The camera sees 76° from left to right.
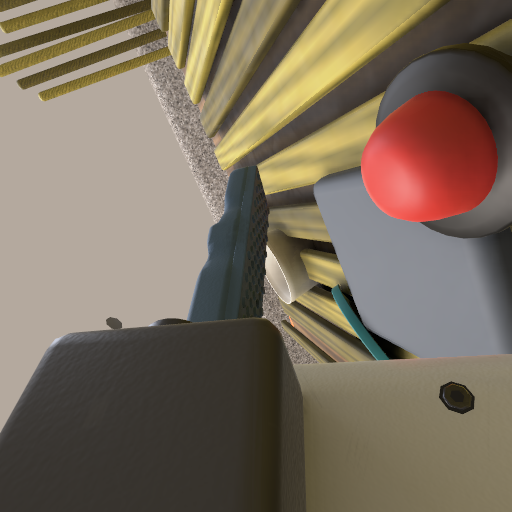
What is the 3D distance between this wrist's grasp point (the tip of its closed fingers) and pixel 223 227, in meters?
0.040

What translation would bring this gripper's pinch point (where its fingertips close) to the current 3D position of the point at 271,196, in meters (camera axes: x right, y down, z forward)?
(0.019, -0.058, 0.341)

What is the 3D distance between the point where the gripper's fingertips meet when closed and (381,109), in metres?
0.062

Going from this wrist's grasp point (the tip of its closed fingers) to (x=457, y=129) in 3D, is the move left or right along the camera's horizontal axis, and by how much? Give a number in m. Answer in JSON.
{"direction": "right", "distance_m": 0.060}

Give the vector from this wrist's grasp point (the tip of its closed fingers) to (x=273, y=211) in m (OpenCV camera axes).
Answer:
(0.019, -0.029, 0.287)

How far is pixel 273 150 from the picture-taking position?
39.4 centimetres

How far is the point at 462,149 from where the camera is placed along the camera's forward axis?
10.3 centimetres

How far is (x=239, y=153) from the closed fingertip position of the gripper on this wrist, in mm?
326

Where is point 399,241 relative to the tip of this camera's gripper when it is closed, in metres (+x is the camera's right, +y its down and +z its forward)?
(0.078, 0.020, 0.052)

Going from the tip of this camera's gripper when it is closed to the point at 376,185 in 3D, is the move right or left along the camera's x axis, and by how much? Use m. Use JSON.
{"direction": "right", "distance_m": 0.043}

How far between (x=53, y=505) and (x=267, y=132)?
33.3 centimetres

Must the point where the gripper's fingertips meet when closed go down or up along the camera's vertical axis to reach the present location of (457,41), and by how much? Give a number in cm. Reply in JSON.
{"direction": "up", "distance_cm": 7.0}

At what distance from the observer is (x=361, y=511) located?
39 millimetres

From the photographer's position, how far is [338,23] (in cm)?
17.7

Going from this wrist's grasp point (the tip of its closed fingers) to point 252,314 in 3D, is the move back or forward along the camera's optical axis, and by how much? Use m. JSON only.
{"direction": "back", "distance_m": 0.042}

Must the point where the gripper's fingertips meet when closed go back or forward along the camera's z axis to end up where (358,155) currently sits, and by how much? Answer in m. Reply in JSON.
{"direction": "forward", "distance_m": 0.078}

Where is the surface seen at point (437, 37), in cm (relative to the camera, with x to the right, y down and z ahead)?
(8.7, -10.5, 15.7)

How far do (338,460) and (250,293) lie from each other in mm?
51

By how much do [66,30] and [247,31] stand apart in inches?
84.08

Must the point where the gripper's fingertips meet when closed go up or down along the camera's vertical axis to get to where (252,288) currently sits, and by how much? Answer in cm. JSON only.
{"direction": "down", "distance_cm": 3.7}
